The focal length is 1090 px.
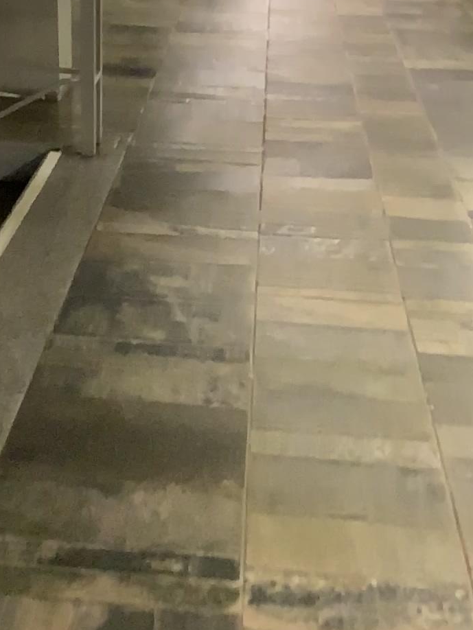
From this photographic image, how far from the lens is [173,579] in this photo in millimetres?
2194

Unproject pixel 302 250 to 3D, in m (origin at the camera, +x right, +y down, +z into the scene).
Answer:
(0.22, -0.22, 3.68)

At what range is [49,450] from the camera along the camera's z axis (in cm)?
257

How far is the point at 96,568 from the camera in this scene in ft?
7.25

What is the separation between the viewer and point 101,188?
163 inches

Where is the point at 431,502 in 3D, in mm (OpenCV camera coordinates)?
(432, 417, 2487)

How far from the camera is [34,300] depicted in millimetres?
3252

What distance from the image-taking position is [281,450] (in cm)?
263

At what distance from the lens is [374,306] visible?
3.33 metres

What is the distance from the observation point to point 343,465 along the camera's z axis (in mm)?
2591

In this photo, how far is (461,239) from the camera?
3.84m
